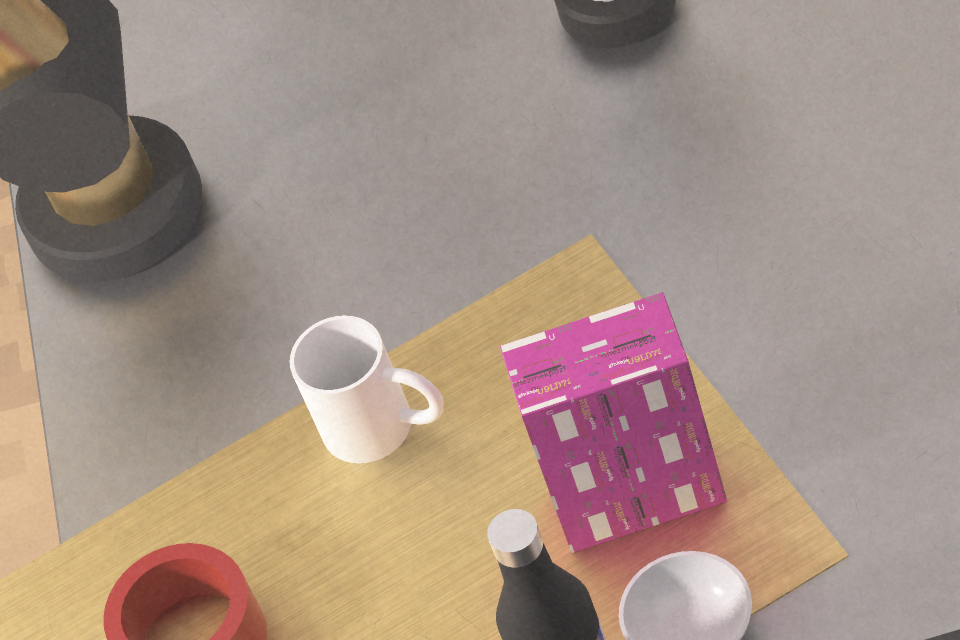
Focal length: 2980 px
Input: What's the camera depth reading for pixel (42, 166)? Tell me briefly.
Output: 215 cm.
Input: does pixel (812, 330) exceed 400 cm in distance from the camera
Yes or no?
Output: no
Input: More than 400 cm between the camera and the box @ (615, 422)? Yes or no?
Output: no
